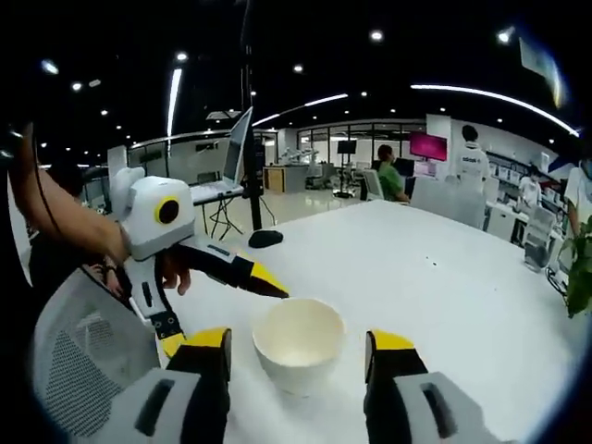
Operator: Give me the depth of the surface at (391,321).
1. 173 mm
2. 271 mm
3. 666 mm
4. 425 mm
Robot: 2.
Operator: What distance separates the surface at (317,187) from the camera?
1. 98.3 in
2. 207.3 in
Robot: 2.
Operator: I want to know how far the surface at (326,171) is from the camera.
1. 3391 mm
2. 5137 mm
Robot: 2.
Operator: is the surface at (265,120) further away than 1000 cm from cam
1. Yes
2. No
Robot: 2.
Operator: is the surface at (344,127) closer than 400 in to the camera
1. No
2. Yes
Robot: 2.
